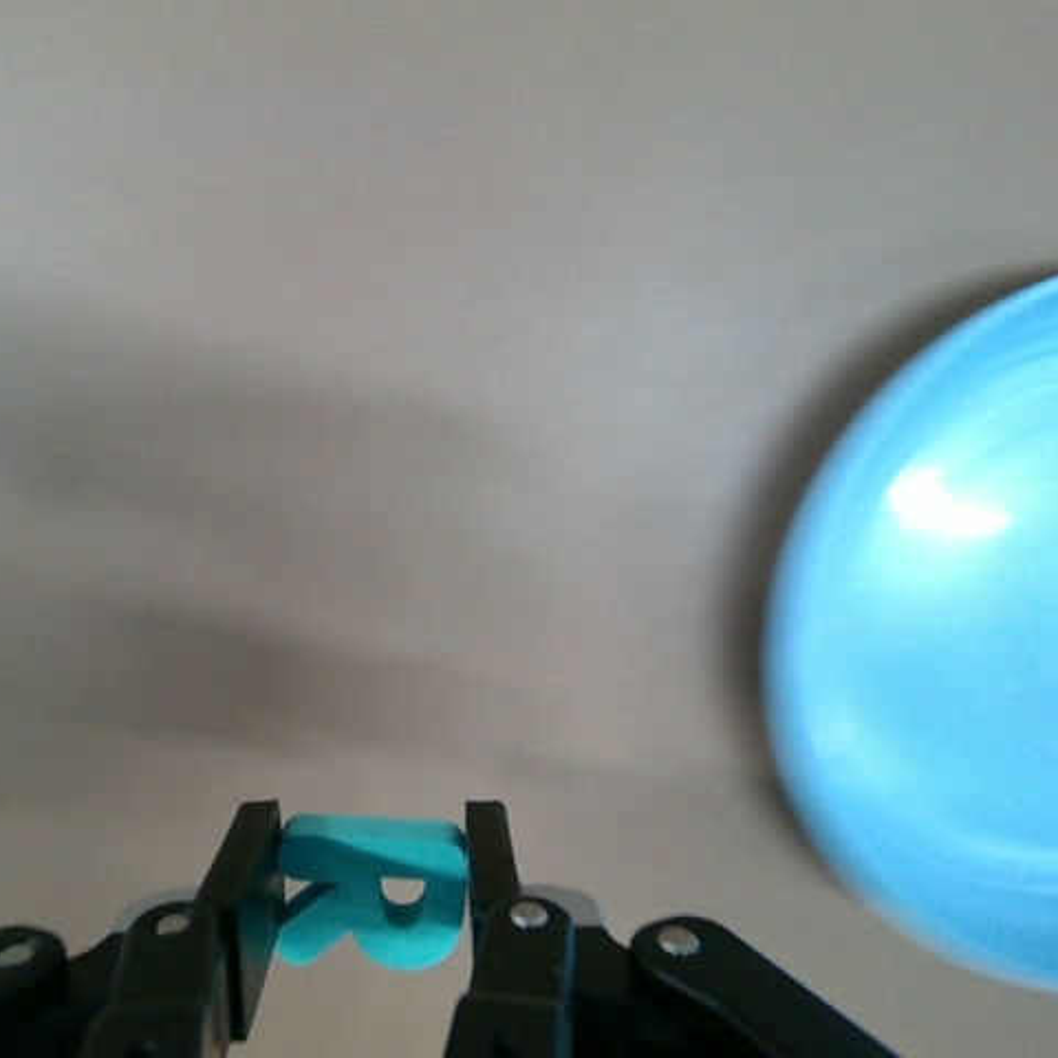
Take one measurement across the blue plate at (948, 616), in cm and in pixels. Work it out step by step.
Physical size ≈ 16.6 cm
Edge pixels: (946, 336), (946, 953)
Size in pixels = 953 - 336 = 617 px
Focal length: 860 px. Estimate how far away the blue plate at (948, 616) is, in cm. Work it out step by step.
Depth = focal length * physical size / size in pixels = 860 * 16.6 / 617 = 23.1 cm
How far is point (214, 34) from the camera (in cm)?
22.2
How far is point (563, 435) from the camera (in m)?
0.236
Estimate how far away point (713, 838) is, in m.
0.252
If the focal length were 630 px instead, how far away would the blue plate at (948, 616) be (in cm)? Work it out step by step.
Depth = focal length * physical size / size in pixels = 630 * 16.6 / 617 = 16.9 cm
